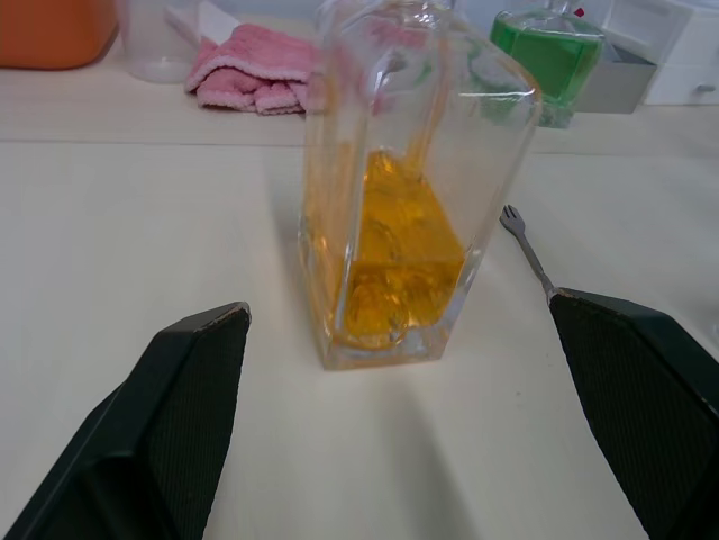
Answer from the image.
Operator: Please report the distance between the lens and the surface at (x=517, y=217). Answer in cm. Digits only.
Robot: 28.7
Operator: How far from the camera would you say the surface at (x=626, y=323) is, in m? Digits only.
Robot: 0.074
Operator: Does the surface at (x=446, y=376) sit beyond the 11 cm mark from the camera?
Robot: yes
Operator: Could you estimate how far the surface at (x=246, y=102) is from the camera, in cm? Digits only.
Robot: 36.9
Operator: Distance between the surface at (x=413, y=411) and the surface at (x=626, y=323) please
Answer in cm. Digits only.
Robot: 11.2
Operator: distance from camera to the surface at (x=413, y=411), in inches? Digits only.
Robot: 6.8
